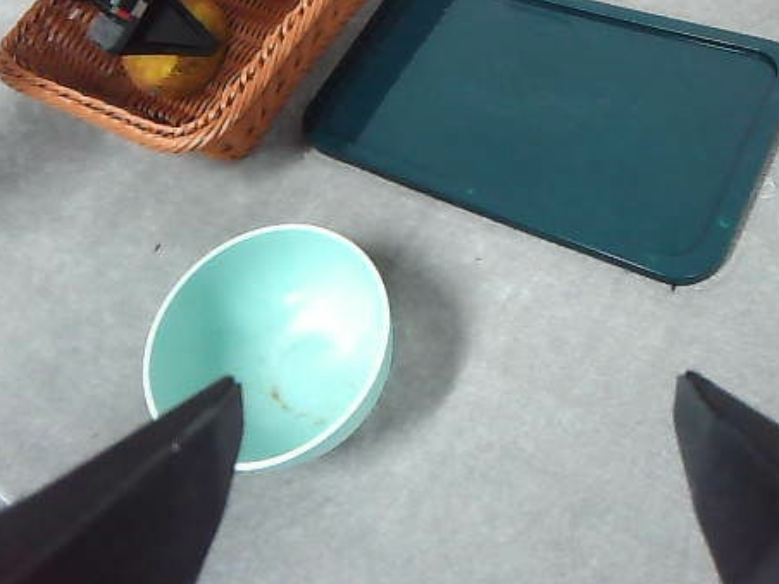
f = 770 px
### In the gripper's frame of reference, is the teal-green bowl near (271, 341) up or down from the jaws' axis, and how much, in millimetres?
Down by 145 mm.

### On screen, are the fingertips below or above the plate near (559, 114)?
Below.

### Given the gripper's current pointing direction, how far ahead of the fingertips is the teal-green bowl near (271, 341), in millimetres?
Approximately 263 mm.

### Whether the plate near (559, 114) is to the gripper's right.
Yep.

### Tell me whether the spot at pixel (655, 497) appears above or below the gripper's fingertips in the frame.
Below.

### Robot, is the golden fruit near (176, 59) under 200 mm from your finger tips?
Nope.

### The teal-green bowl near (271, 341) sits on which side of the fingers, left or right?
Left.

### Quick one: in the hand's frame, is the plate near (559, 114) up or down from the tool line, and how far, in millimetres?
Down by 39 mm.

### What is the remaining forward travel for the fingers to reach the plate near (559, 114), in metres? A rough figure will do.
Approximately 0.34 m.

